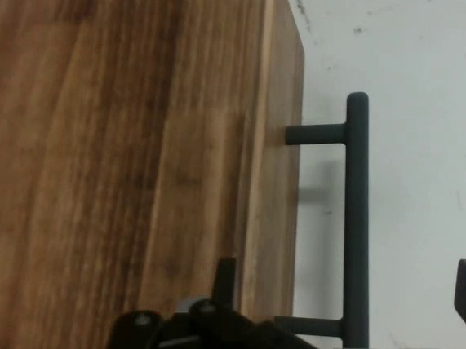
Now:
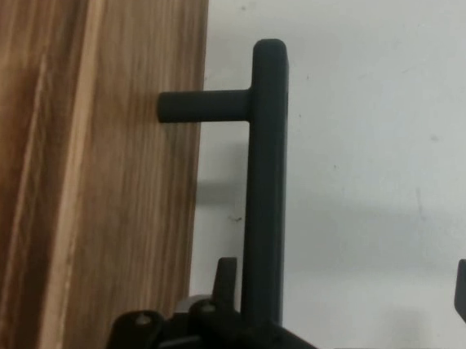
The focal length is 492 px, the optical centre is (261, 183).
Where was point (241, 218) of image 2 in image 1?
[334, 214]
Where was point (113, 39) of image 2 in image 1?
[271, 96]
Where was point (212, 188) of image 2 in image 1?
[311, 192]
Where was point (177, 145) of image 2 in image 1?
[292, 161]
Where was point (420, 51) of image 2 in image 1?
[458, 96]
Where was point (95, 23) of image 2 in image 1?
[265, 88]
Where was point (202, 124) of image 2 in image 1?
[302, 146]
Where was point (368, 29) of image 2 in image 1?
[420, 81]
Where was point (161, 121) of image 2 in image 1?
[287, 144]
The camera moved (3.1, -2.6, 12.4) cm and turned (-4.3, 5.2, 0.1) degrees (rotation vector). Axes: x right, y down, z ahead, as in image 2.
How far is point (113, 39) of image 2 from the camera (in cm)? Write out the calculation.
Match in image 1: (271, 96)
Lens distortion: small
With the camera's turn undone = (271, 96) rotated by (4.3, -5.2, -0.1) degrees = (226, 57)
Shift in x = 226 - 113 = 113 px
Pixels from centre = 226 - 261 = -35 px
Depth = (focal length × move right - pixels from centre × move ahead) / shift = (492 × 3.1 - (-35) × 12.4) / 113 = (1525.2 - (-434)) / 113 = 1959.2 / 113 = 17.3 cm
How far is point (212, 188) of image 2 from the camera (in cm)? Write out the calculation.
Match in image 1: (311, 192)
Lens distortion: small
With the camera's turn undone = (311, 192) rotated by (4.3, -5.2, -0.1) degrees = (266, 155)
Shift in x = 266 - 212 = 54 px
Pixels from centre = 266 - 261 = 5 px
Depth = (focal length × move right - pixels from centre × move ahead) / shift = (492 × 3.1 - 5 × 12.4) / 54 = (1525.2 - 62) / 54 = 1463.2 / 54 = 27.1 cm
